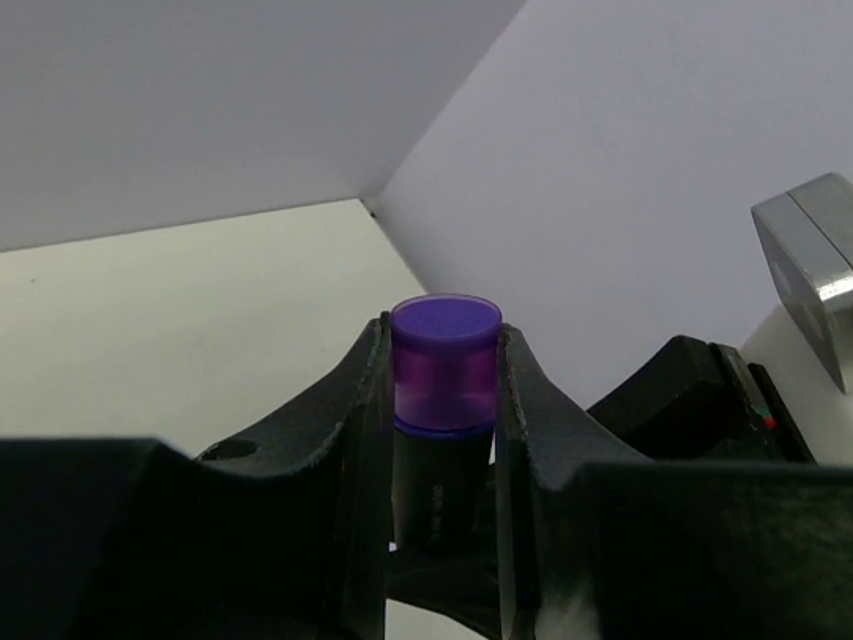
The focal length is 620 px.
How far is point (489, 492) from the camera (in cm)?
18.1
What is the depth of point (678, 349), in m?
0.183
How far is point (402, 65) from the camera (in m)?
0.725
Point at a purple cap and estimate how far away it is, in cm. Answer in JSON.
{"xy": [445, 333], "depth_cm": 13.7}
